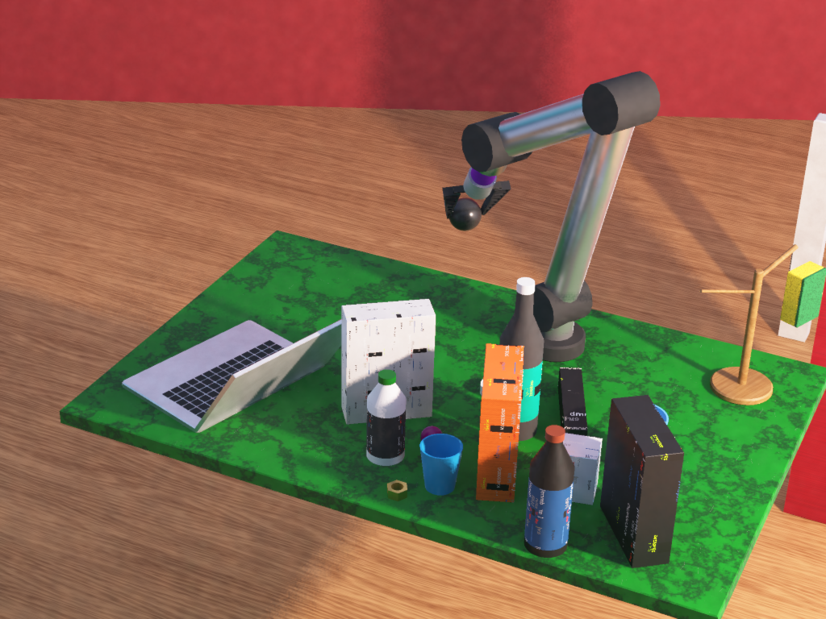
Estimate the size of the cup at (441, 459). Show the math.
True size ≈ 10.2 cm
Edges: (441, 434), (441, 495)
Size in pixels = 495 − 434 = 61 px
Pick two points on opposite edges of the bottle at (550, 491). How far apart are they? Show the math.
True size ≈ 6.7 cm
Edges: (528, 489), (572, 493)
Size in pixels = √((572 − 528)² + (493 − 489)²) = 44 px
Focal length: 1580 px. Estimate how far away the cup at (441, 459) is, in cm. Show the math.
Distance from the camera = focal length × true size / size in pixels = 1580 × 10.2 / 61 = 264.2 cm
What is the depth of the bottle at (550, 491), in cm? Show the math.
Distance from the camera = focal length × true size / size in pixels = 1580 × 6.7 / 44 = 240.6 cm
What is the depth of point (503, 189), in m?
3.065
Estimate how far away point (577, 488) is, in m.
2.612
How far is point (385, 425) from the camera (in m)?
2.661
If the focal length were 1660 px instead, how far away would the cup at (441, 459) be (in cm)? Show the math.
Distance from the camera = focal length × true size / size in pixels = 1660 × 10.2 / 61 = 277.6 cm
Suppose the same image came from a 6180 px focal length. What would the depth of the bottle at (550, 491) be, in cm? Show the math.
Distance from the camera = focal length × true size / size in pixels = 6180 × 6.7 / 44 = 941.0 cm
